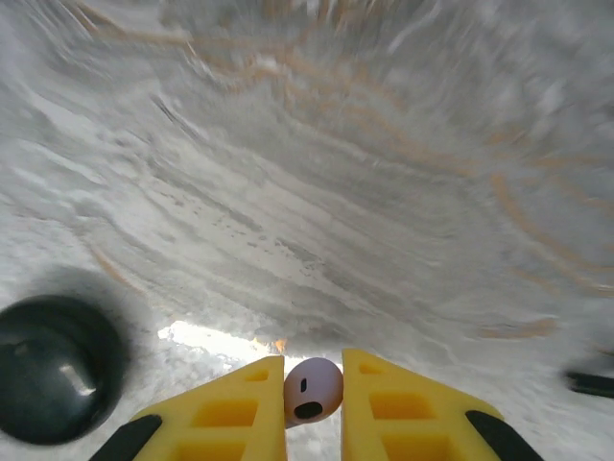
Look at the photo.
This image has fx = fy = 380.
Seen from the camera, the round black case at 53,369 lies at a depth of 0.115 m.
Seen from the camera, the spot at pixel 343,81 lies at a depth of 0.115 m.
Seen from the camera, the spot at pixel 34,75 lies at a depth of 0.123 m.
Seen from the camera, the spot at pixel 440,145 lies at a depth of 0.114 m.
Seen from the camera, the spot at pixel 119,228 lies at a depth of 0.127 m.
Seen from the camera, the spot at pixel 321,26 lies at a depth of 0.114 m.
